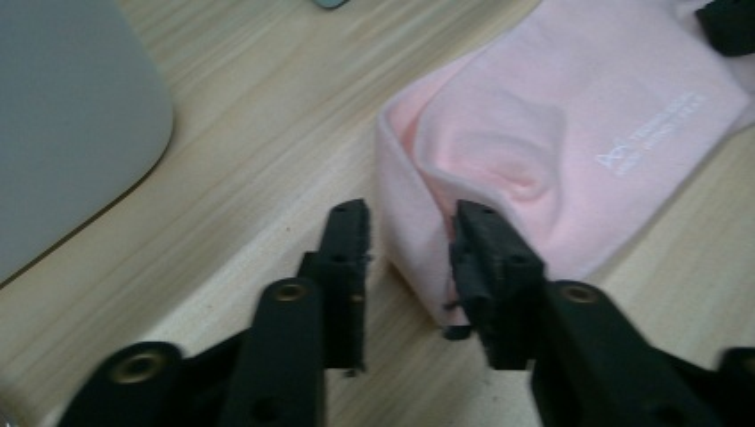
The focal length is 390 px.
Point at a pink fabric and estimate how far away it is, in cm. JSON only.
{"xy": [560, 128], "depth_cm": 12.7}
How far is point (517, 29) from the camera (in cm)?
14.5
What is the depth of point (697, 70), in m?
0.136
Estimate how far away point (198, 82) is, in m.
0.146
